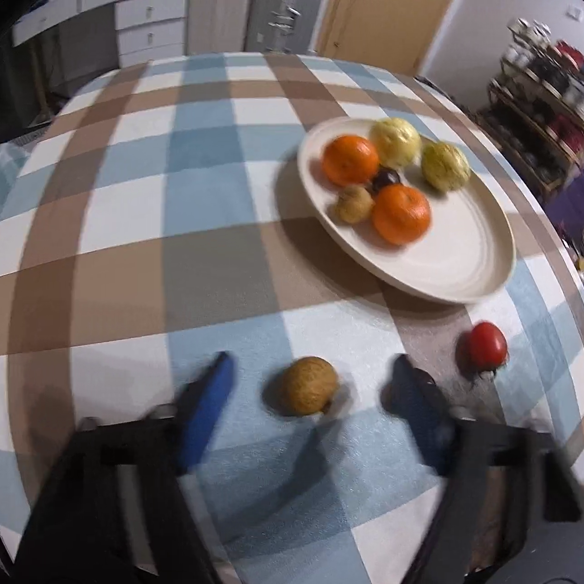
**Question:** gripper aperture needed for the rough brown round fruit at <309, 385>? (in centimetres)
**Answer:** Roughly 2.4 centimetres

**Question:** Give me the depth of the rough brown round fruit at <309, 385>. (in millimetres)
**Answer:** Roughly 114 millimetres

